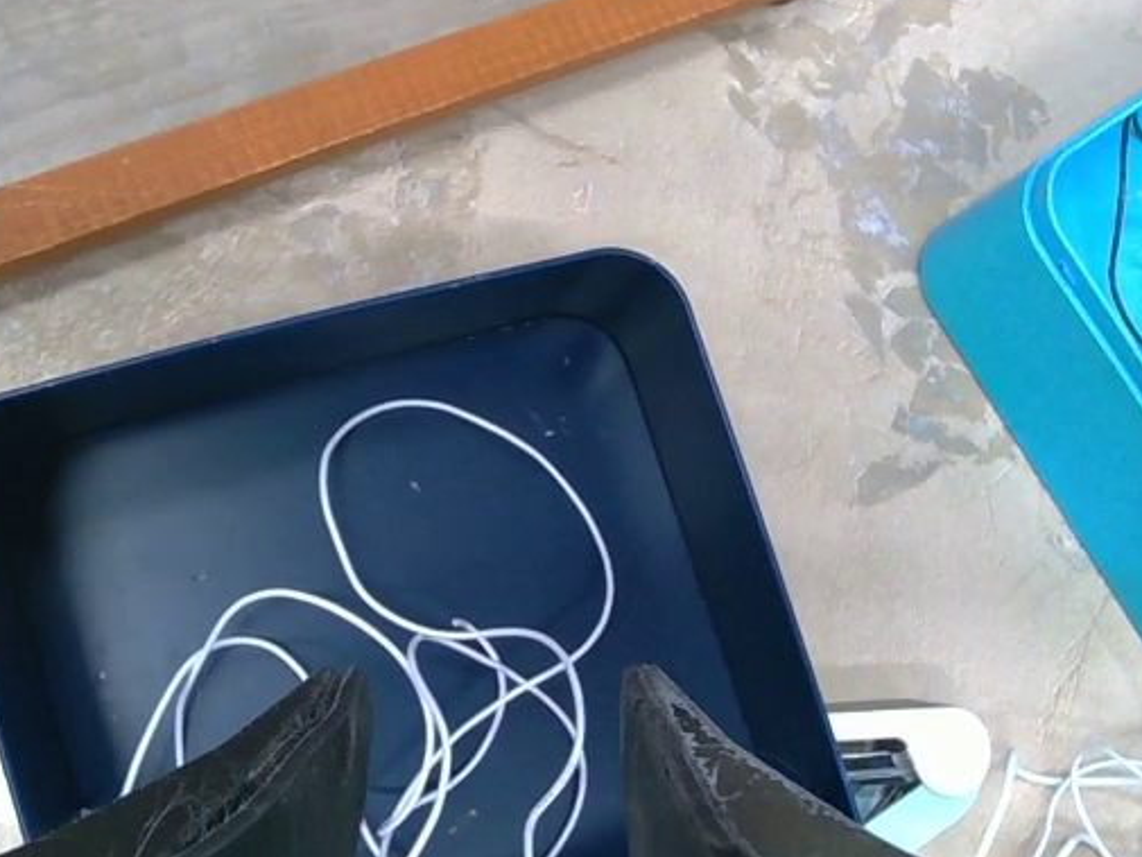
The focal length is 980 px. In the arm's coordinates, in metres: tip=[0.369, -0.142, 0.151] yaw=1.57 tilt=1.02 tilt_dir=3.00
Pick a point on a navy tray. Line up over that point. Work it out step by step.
Navy tray: at (125, 475)
Spot straight below the gripper: (406, 692)
Gap right in the image ≈ -0.079 m
Gap up in the image ≈ 0.058 m
Image right, in the arm's axes = (cos(yaw), sin(yaw)) = (cos(1.57), sin(1.57)) = (0.001, 1.000)
Image up, in the arm's axes = (-sin(yaw), cos(yaw)) = (-1.000, 0.001)
Move = gap right × image right + gap up × image up = -0.079 × (0.001, 1.000) + 0.058 × (-1.000, 0.001) = (-0.058, -0.079) m
New position = tip + move = (0.369, -0.142) + (-0.058, -0.079) = (0.311, -0.221) m
Length of the move = √((-0.058)² + (-0.079)²) = 0.098 m
Lined up before moving (within 0.02 m)? 0.098 ≥ 0.02, so no
